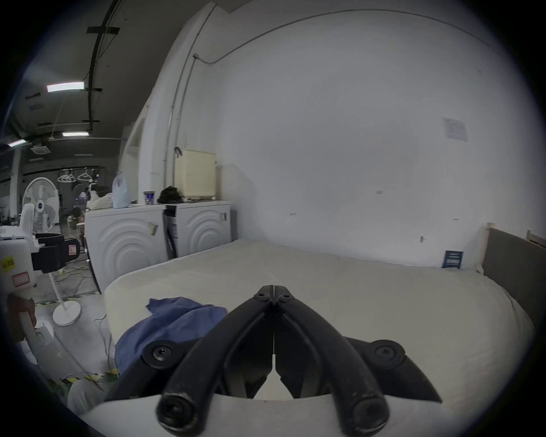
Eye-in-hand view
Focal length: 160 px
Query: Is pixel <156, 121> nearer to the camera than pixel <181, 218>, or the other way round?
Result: Pixel <181, 218> and pixel <156, 121> differ in depth, and the closer of them is pixel <181, 218>.
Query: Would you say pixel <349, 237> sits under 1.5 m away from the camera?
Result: yes
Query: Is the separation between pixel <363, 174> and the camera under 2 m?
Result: yes
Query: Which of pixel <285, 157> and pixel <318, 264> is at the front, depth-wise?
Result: Comparing how far pixel <285, 157> and pixel <318, 264> are from the camera, the nearer is pixel <318, 264>.
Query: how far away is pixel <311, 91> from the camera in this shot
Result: In this image, the depth of pixel <311, 91> is roughly 1.058 m.
